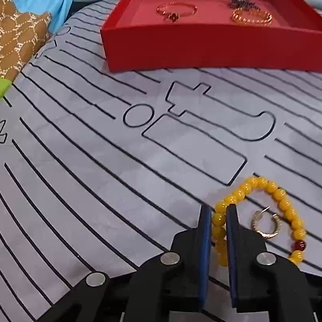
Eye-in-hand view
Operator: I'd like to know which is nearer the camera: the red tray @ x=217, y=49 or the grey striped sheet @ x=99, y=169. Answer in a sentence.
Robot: Pretty sure it's the grey striped sheet.
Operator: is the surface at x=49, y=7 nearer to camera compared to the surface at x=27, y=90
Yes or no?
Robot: No.
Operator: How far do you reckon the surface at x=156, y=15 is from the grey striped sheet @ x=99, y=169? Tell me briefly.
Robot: Looks like 25.6cm.
